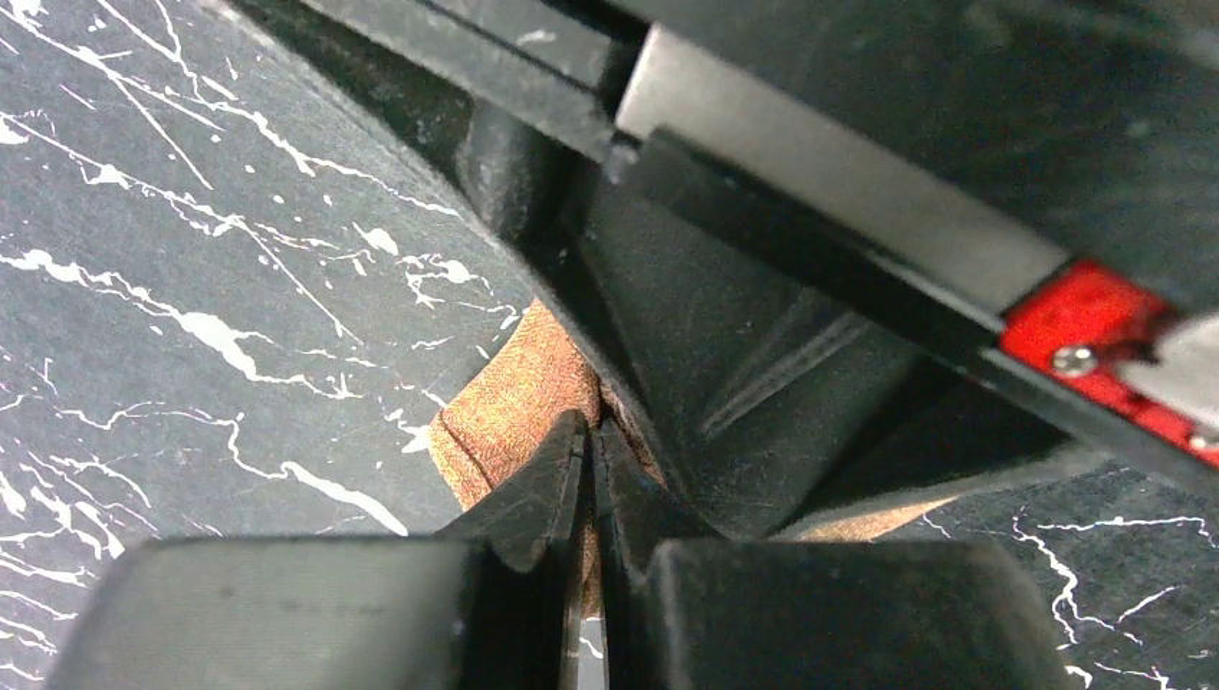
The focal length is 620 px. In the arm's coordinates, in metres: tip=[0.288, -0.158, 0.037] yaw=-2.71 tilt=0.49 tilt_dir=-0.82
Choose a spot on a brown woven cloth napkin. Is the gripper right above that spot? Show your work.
Brown woven cloth napkin: at (535, 384)
Going straight down, the gripper lands at: (604, 379)
Offset right in the image ≈ -0.013 m
Offset up in the image ≈ 0.010 m
Image right, in the arm's axes = (cos(yaw), sin(yaw)) = (cos(-2.71), sin(-2.71)) = (-0.908, -0.418)
Image up, in the arm's axes = (-sin(yaw), cos(yaw)) = (0.418, -0.908)
Move = offset right * image right + offset up * image up = -0.013 * (-0.908, -0.418) + 0.010 * (0.418, -0.908) = (0.016, -0.004) m
New position = tip + move = (0.288, -0.158) + (0.016, -0.004) = (0.304, -0.162) m
Distance to move = sqrt(0.016^2 + (-0.004)^2) = 0.016 m
Lined up (within 0.02 m)? 0.016 < 0.02, so yes
